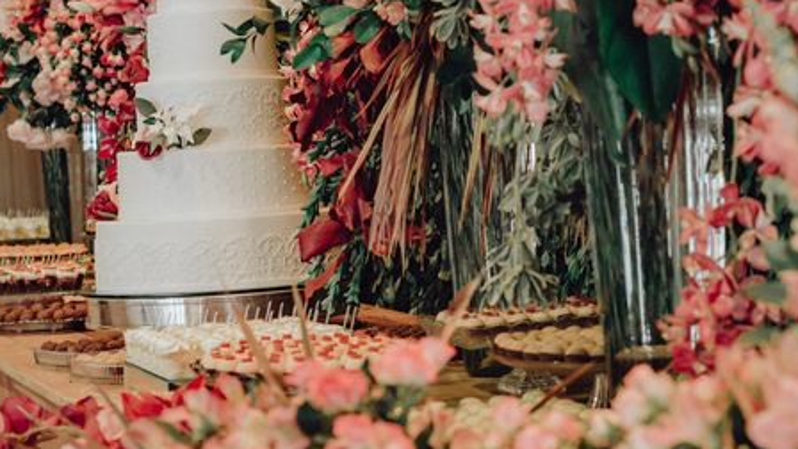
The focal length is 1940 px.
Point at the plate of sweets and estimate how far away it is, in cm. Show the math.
Pixel: (296, 350)
Endpoints: (202, 360), (399, 341)
Size in pixels = √((399 - 202)² + (360 - 341)²) = 198 px
Actual size ≈ 28.9 cm
Distance = focal length × actual size / size in pixels = 1940 × 28.9 / 198 = 283.2 cm
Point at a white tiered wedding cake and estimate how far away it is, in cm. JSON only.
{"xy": [232, 166], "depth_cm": 376.9}
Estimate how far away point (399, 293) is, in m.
3.451
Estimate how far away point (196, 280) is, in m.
3.700
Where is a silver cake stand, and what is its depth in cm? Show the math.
Pixel: (186, 309)
Endpoints: (89, 314), (293, 303)
Size in pixels = √((293 - 89)² + (314 - 303)²) = 204 px
Actual size ≈ 38.6 cm
Distance = focal length × actual size / size in pixels = 1940 × 38.6 / 204 = 367.1 cm
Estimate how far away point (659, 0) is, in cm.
208.3
